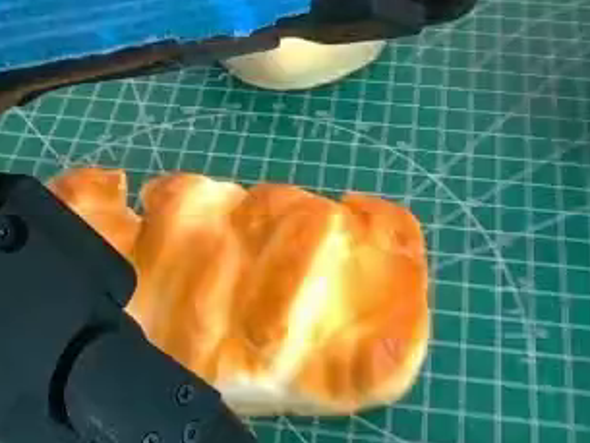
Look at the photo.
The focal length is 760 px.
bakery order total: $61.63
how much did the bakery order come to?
it came to $61.63
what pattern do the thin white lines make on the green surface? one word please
grid
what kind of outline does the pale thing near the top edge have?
the part you can see has a rounded, curved edge.
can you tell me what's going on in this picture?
a golden brown loaf sits on a green surface with white lines, with black gripper parts, something blue and a pale rounded object around the edges.
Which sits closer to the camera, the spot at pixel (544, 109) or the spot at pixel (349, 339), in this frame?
the spot at pixel (349, 339)
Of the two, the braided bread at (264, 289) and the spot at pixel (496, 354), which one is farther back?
the spot at pixel (496, 354)
